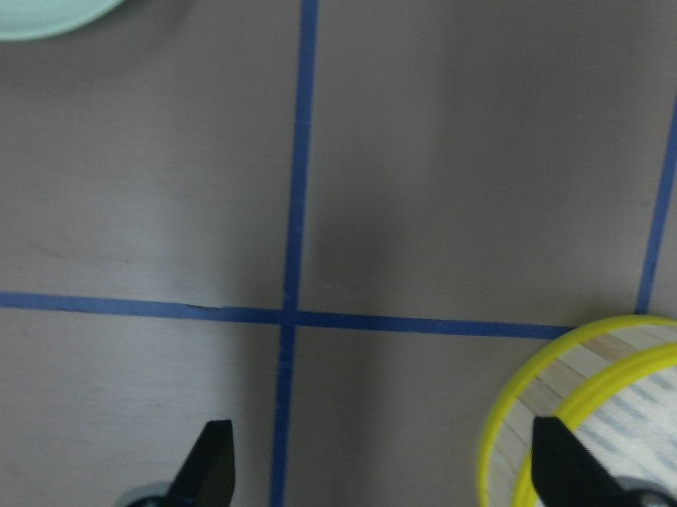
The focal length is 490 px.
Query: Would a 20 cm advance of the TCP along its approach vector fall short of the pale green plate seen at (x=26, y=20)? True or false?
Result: False.
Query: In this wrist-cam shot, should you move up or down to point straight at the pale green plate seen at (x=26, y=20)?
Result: Up.
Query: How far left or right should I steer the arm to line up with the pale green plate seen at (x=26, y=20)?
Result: 18.1 cm to the left.
